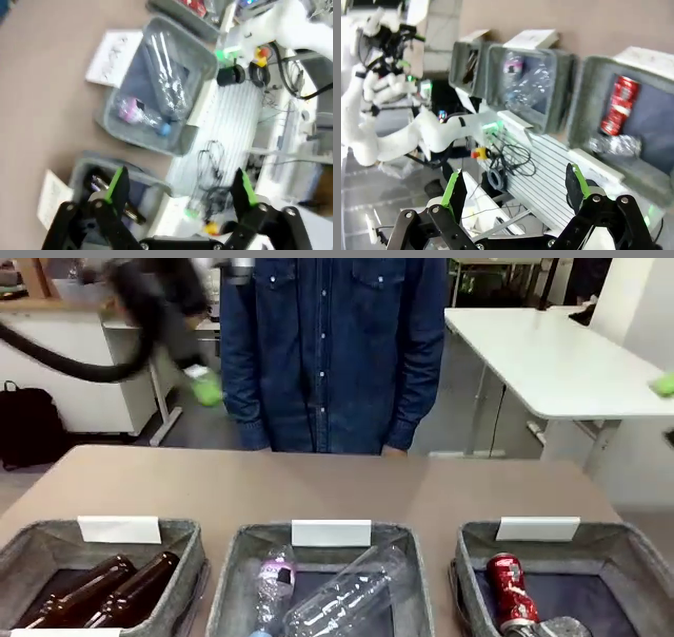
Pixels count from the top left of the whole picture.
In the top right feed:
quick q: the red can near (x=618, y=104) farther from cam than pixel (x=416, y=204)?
no
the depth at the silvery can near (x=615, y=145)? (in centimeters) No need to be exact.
38 cm
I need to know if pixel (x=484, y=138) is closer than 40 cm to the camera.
no
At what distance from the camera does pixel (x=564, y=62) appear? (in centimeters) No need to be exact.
42 cm
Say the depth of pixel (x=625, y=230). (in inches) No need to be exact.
3 in
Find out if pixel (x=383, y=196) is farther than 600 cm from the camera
no
